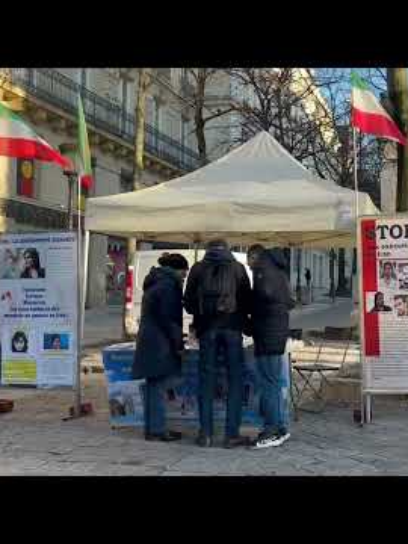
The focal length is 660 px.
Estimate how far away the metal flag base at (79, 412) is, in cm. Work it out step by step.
Opposite edges: (62, 418), (93, 410)
Actual span ≈ 34.8 cm
Apparent span = √((93 − 62)² + (418 − 410)²) = 32 px
Depth = focal length × actual span ÷ apparent span = 660 × 34.8 ÷ 32 = 717.7 cm
